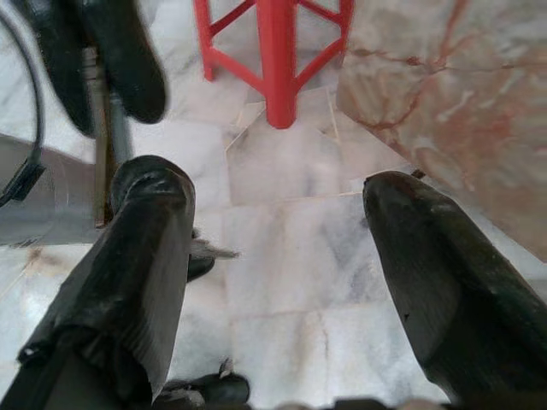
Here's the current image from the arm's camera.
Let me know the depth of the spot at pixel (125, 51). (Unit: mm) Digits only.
122
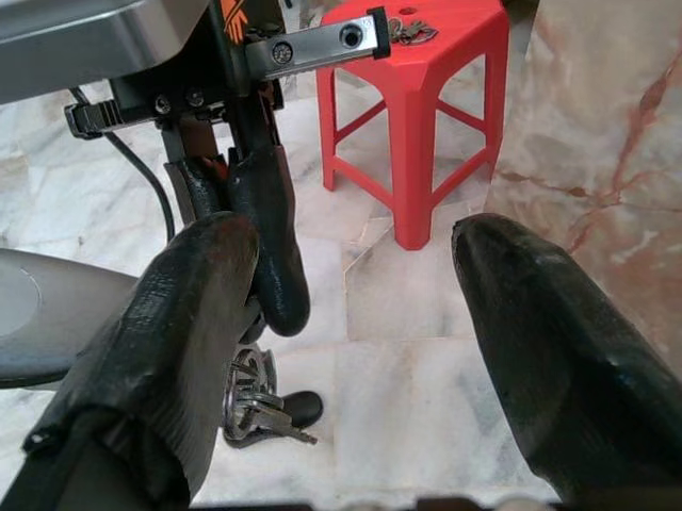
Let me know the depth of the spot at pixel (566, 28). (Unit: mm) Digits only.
408
